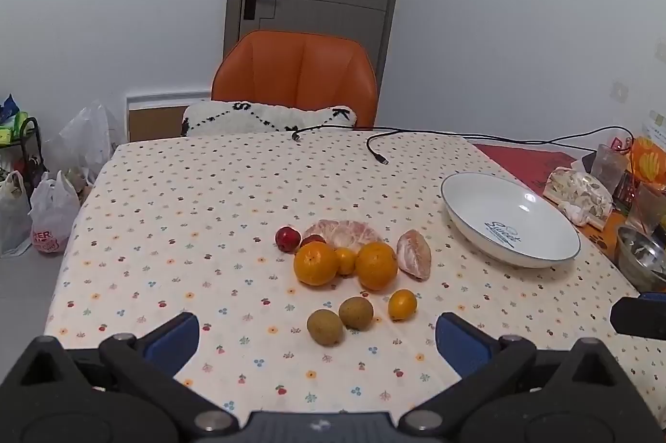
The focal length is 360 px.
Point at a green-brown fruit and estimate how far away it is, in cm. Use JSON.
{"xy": [356, 312], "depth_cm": 27.7}
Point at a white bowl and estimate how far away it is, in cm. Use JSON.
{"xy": [516, 227], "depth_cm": 44.5}
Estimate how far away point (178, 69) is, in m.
1.506
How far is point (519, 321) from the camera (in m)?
0.307
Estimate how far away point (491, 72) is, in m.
1.152
